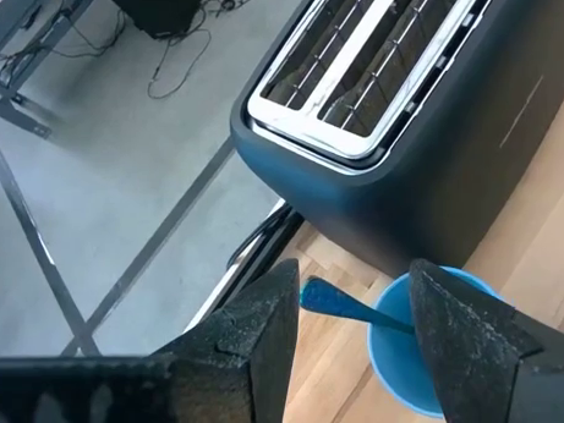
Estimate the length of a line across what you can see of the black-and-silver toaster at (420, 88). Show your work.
Physical size ~ 20.0 cm
Edge pixels: (295, 11), (531, 157)
Size in pixels = sqrt((531 - 295)**2 + (157 - 11)**2) = 278 px
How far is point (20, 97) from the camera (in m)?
2.774
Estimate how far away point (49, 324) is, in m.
1.819
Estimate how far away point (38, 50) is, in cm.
236.1
